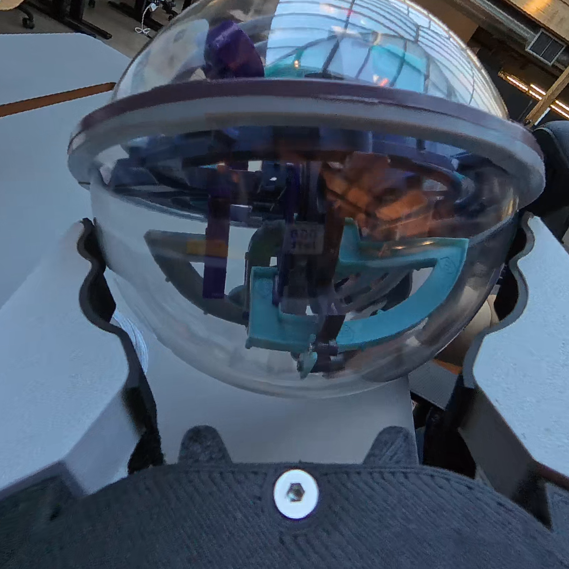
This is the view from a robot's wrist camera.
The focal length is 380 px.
Q: Please report the distance between the lens and the spot at (548, 347).
Options: 74 millimetres | 39 millimetres
A: 74 millimetres
Q: What's the range from the camera to the spot at (273, 95)?
Options: 69 millimetres | 100 millimetres
A: 69 millimetres
Q: Find the distance between the spot at (426, 323) and the camera.
Options: 111 millimetres | 291 millimetres | 180 millimetres
A: 111 millimetres
Q: How far is the spot at (253, 445) located from the spot at (44, 47)?
Options: 6920 millimetres | 722 millimetres | 3258 millimetres | 1534 millimetres
A: 722 millimetres
Q: What's the camera depth reading for the spot at (122, 362)?
Options: 78 millimetres | 140 millimetres
A: 78 millimetres
Q: Do you think the spot at (253, 445) or the spot at (169, 111) is closer to the camera?
Options: the spot at (253, 445) | the spot at (169, 111)
A: the spot at (169, 111)
